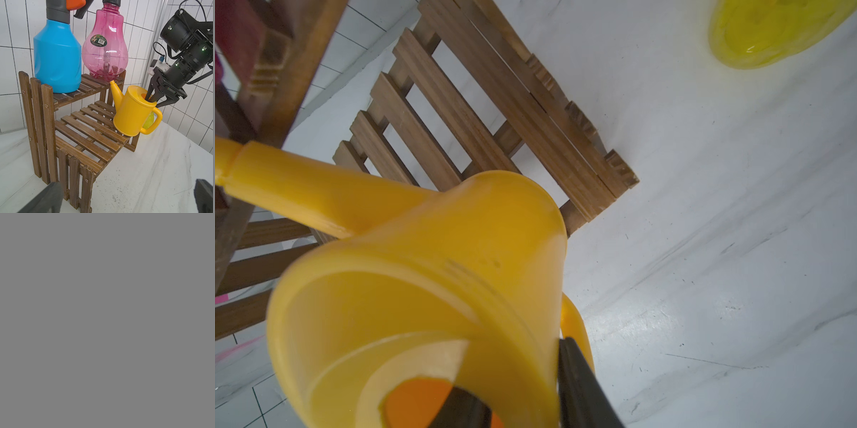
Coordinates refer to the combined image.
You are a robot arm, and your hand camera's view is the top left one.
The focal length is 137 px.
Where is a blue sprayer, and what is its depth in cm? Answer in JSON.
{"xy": [57, 60], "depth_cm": 26.1}
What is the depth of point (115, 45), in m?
0.362
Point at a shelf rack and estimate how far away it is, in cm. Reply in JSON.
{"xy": [85, 134], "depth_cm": 37.4}
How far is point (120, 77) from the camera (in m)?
0.441
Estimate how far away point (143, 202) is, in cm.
40.6
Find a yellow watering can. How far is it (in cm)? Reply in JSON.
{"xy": [132, 113], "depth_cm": 35.3}
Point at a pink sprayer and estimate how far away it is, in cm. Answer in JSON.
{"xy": [104, 49], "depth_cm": 35.8}
